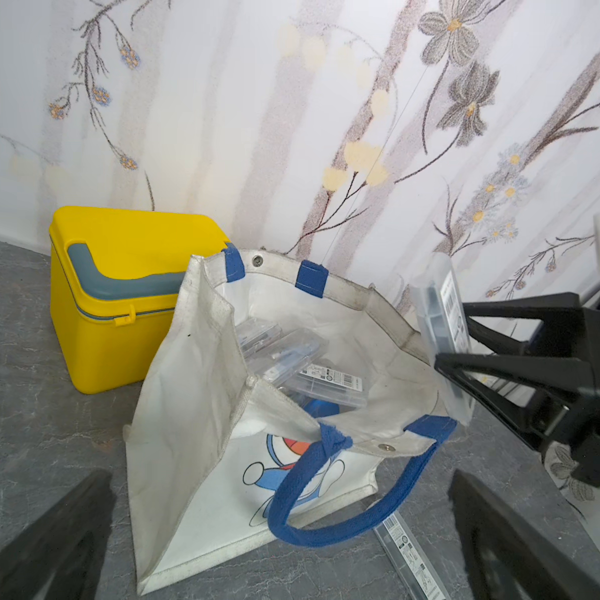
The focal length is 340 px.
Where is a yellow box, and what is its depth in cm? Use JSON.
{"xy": [121, 253], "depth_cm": 35.6}
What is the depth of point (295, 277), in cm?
42.5
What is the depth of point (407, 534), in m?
0.42
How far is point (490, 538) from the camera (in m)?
0.07
